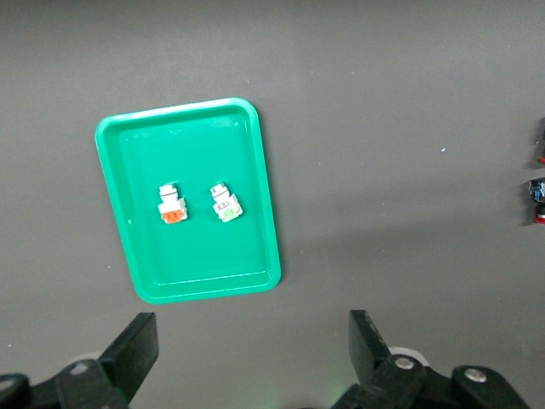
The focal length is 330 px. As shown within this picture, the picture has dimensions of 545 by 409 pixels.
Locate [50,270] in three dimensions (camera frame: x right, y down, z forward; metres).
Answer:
(-0.419, 0.117, 0.611)

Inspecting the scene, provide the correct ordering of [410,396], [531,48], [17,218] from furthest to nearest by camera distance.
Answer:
[17,218] > [531,48] > [410,396]

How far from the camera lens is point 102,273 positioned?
612 mm

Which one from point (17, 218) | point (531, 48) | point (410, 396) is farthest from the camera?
point (17, 218)

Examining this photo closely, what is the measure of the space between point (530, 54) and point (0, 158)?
2.907ft

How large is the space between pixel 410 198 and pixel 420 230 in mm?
63

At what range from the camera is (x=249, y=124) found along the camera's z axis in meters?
0.523

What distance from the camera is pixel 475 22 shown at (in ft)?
1.649

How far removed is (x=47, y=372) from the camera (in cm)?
66.7

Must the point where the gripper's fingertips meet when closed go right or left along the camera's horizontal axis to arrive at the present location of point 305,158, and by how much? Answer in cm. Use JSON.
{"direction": "right", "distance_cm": 6.1}

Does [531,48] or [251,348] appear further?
[251,348]

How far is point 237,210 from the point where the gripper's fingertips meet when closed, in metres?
0.395

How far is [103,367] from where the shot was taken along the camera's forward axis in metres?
0.111

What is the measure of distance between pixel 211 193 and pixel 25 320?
453 millimetres

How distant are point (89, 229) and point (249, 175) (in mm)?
306

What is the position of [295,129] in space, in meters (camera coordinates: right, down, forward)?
(0.034, -0.130, 0.545)

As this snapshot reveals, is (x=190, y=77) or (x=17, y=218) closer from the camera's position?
(x=190, y=77)

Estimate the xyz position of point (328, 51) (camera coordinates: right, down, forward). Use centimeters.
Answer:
(8.3, -24.6, 51.5)

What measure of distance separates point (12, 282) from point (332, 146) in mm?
643

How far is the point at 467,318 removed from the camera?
2.056 ft

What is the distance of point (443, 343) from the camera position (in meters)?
0.641

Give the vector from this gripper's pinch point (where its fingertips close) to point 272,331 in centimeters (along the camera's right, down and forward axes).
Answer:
(0.4, 17.7, 47.4)

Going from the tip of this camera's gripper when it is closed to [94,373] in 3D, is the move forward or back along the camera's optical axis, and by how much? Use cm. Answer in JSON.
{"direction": "back", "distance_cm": 6.1}

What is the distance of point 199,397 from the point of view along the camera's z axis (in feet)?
2.226

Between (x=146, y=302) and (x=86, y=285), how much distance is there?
0.117m

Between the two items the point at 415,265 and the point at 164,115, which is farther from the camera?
the point at 415,265

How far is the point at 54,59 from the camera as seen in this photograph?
20.53 inches
